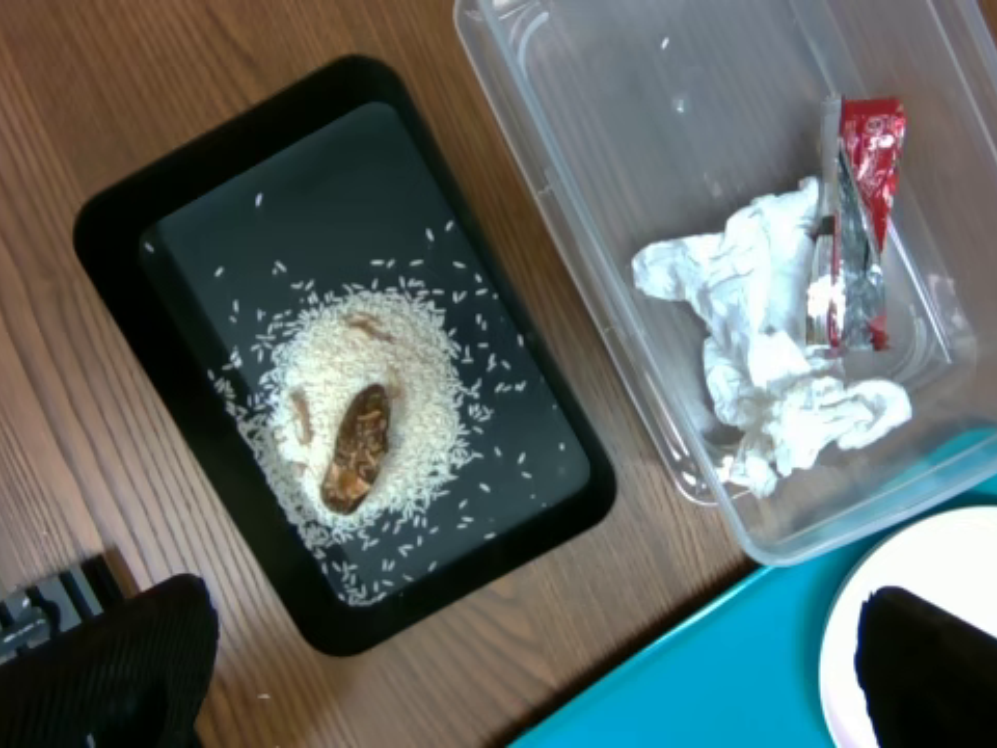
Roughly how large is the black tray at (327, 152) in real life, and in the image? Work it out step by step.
Real size ≈ 28.2 cm
Opposite edges: (217, 130), (472, 589)
Size in pixels = √((472 − 217)² + (589 − 130)²) = 525 px
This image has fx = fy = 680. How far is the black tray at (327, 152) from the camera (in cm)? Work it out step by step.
Distance from the camera = focal length × real size ÷ size in pixels = 680 × 28.2 ÷ 525 = 36.5 cm
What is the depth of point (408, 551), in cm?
38.8
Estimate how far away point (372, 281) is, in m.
0.374
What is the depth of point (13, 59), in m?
0.360
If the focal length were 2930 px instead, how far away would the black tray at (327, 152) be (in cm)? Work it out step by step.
Distance from the camera = focal length × real size ÷ size in pixels = 2930 × 28.2 ÷ 525 = 157.4 cm
